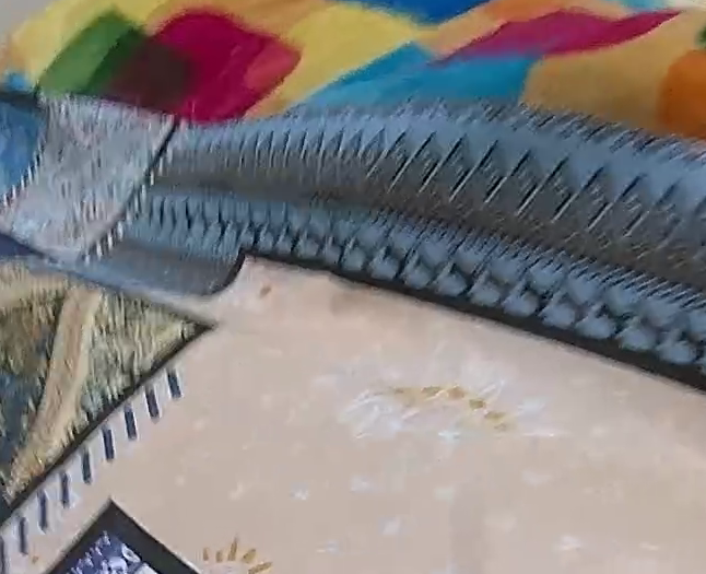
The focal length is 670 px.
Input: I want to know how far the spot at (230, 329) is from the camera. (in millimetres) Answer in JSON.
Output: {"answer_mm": 240}
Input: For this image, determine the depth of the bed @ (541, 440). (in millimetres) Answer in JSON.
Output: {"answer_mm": 187}
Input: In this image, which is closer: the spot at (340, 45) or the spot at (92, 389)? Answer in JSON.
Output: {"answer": "spot at (92, 389)"}
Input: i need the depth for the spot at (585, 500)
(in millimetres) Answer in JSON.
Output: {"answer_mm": 168}
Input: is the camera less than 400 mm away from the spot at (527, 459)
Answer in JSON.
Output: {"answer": true}
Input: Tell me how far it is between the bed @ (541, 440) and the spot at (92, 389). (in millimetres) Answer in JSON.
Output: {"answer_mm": 155}
